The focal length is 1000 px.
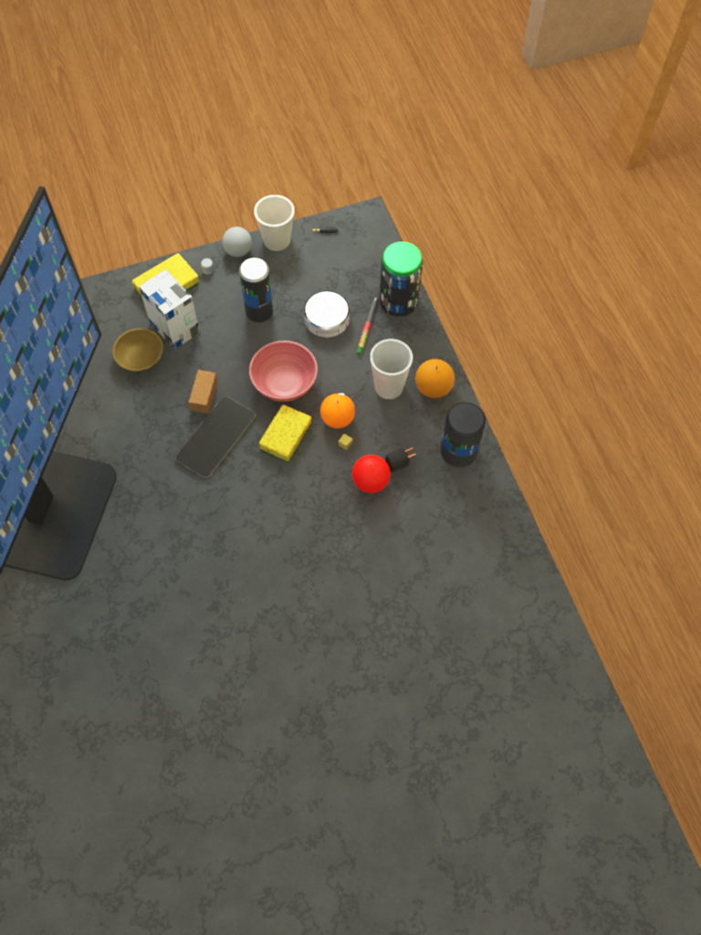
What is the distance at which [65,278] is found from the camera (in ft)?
5.099

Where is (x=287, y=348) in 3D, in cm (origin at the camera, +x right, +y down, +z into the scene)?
(-11.5, -21.9, 184.1)

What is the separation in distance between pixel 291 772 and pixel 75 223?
1860mm

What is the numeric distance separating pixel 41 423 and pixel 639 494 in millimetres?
1495

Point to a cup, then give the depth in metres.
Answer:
(275, 221), 1.975 metres

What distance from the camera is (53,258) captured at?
1.498 meters

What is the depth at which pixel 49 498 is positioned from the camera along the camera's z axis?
171.1cm

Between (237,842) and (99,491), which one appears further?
(99,491)

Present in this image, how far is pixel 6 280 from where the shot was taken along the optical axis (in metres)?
1.369

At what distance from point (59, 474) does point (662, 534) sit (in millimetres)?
1436

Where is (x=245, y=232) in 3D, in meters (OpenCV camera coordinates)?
(-0.203, -0.453, 1.931)

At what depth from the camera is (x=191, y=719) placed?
5.154 feet

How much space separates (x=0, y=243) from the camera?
9.161 ft

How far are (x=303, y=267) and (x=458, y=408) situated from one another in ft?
1.591

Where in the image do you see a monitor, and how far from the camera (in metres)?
(41, 403), 1.569 metres

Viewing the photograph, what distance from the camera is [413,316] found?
75.15 inches

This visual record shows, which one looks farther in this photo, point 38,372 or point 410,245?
point 410,245

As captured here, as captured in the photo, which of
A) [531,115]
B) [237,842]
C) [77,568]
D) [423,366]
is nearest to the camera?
[237,842]

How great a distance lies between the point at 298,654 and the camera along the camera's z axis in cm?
161.8
